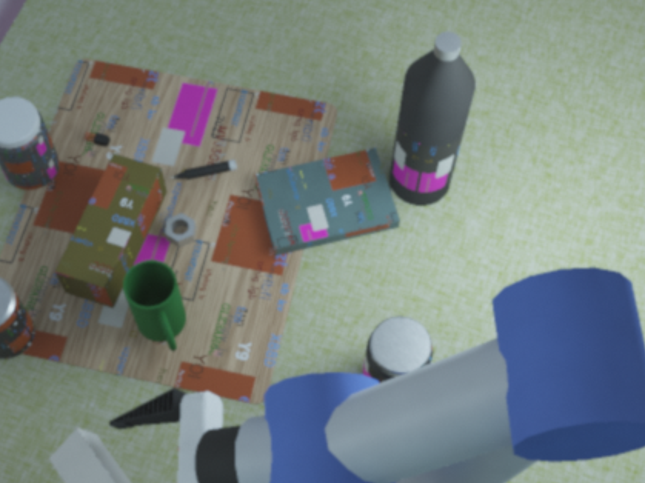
Input: which of the mug at x=153, y=291 and the block at x=96, y=480 does the camera see from farther away
[A] the mug [B] the block
Output: A
Input: Please verify whether the lens is less than 3 m from the jar at x=20, y=143.
[A] No [B] Yes
Output: B
Input: Estimate the distance between the camera and the point at x=264, y=157.
[A] 1.5 m [B] 3.0 m
Output: A
